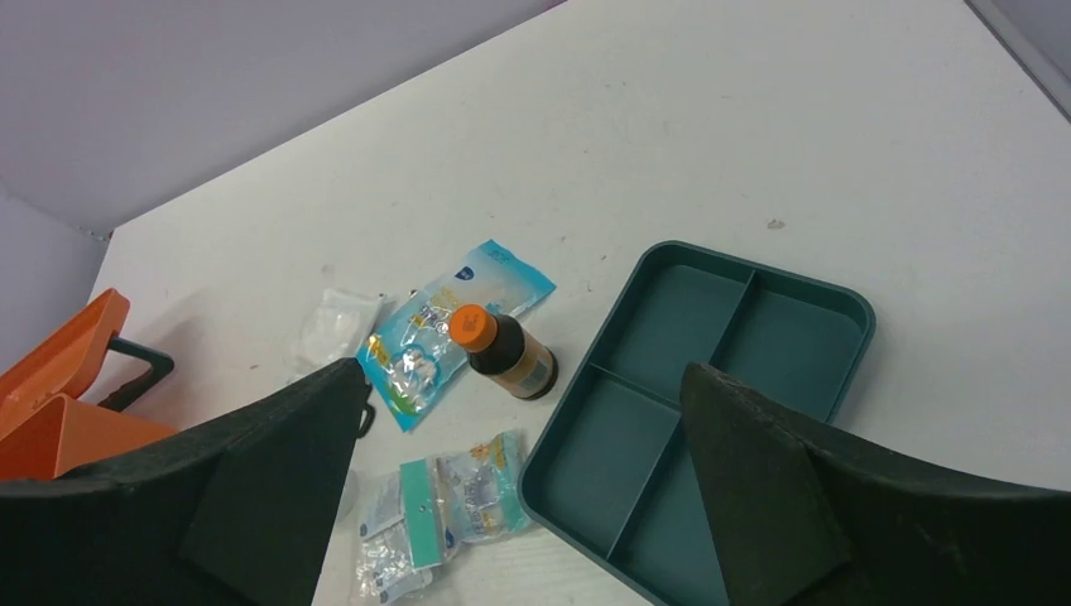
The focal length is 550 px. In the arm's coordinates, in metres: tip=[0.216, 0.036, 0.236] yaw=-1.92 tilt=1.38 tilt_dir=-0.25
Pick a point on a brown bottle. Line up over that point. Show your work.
Brown bottle: pixel (510, 356)
Going straight down, the gripper lands at: (692, 492)
Error right in the picture ≈ -0.097 m
Error up in the picture ≈ 0.084 m
Picture right, in the arm's axes = (cos(yaw), sin(yaw)) = (cos(-1.92), sin(-1.92)) = (-0.342, -0.940)
Picture up, in the arm's axes = (-sin(yaw), cos(yaw)) = (0.940, -0.342)
Move = error right × picture right + error up × picture up = -0.097 × (-0.342, -0.940) + 0.084 × (0.940, -0.342) = (0.112, 0.062) m
New position = tip + move = (0.216, 0.036) + (0.112, 0.062) = (0.328, 0.098) m
Length of the move = √(0.112² + 0.062²) = 0.128 m
Lined up already (within 0.02 m)? 0.128 ≥ 0.02, so no
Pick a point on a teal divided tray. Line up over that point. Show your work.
Teal divided tray: pixel (711, 308)
Going straight down, the gripper lands at: (692, 492)
Error right in the picture ≈ 0.029 m
Error up in the picture ≈ 0.122 m
Picture right, in the arm's axes = (cos(yaw), sin(yaw)) = (cos(-1.92), sin(-1.92)) = (-0.342, -0.940)
Picture up, in the arm's axes = (-sin(yaw), cos(yaw)) = (0.940, -0.342)
Move = error right × picture right + error up × picture up = 0.029 × (-0.342, -0.940) + 0.122 × (0.940, -0.342) = (0.105, -0.069) m
New position = tip + move = (0.216, 0.036) + (0.105, -0.069) = (0.321, -0.033) m
Length of the move = √(0.105² + (-0.069)²) = 0.126 m
Lined up already (within 0.02 m)? 0.126 ≥ 0.02, so no
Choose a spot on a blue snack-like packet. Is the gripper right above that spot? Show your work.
Blue snack-like packet: pixel (411, 359)
Going straight down, the gripper lands at: (692, 492)
Error right in the picture ≈ -0.217 m
Error up in the picture ≈ 0.120 m
Picture right, in the arm's axes = (cos(yaw), sin(yaw)) = (cos(-1.92), sin(-1.92)) = (-0.342, -0.940)
Picture up, in the arm's axes = (-sin(yaw), cos(yaw)) = (0.940, -0.342)
Move = error right × picture right + error up × picture up = -0.217 × (-0.342, -0.940) + 0.120 × (0.940, -0.342) = (0.187, 0.163) m
New position = tip + move = (0.216, 0.036) + (0.187, 0.163) = (0.403, 0.199) m
Length of the move = √(0.187² + 0.163²) = 0.248 m
Lined up (within 0.02 m)? 0.248 ≥ 0.02, so no
